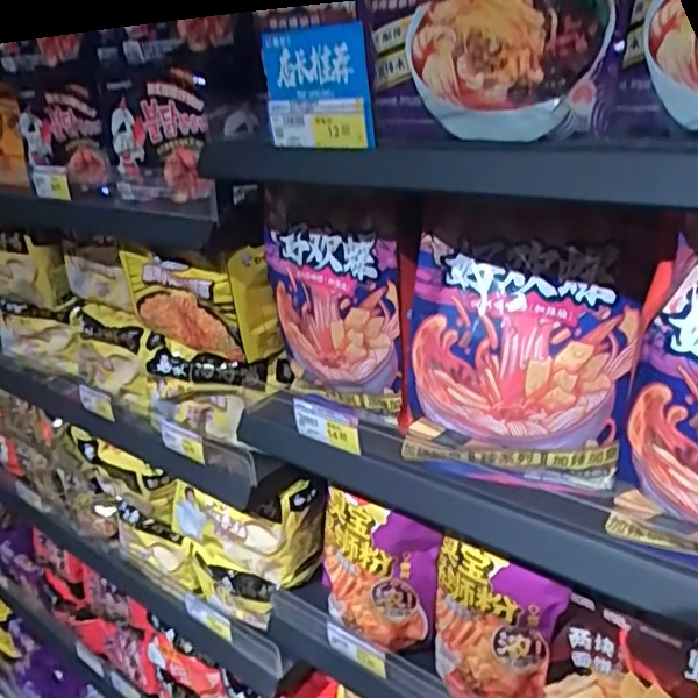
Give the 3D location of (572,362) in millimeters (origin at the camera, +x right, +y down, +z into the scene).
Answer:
(167, 10, 501)

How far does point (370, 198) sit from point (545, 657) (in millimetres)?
433

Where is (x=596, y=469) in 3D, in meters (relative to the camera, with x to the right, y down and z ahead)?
(0.197, 0.096, 0.537)

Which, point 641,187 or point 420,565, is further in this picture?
point 420,565

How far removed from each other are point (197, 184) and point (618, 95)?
0.381 m

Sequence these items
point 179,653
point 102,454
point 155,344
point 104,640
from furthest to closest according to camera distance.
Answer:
point 104,640, point 179,653, point 102,454, point 155,344

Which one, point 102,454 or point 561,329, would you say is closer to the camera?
point 561,329

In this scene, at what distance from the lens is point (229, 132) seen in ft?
2.122

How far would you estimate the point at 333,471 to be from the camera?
0.670m

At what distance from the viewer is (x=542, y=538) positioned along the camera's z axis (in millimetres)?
545

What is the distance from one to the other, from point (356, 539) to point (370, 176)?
14.69 inches

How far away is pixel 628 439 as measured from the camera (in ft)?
1.501

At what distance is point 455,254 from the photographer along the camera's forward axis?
528 mm

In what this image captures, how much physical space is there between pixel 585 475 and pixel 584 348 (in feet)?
0.368

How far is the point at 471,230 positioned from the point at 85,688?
1.351m

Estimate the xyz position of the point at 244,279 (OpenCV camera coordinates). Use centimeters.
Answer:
(-10.6, -7.1, 68.6)

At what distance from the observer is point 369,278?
0.590 metres

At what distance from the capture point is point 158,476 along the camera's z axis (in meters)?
0.891

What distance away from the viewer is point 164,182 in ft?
2.199

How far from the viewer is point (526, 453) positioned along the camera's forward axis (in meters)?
0.542

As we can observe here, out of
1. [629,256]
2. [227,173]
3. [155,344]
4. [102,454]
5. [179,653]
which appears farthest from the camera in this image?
[179,653]

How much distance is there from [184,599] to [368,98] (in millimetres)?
792

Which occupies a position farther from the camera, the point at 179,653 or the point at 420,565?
the point at 179,653
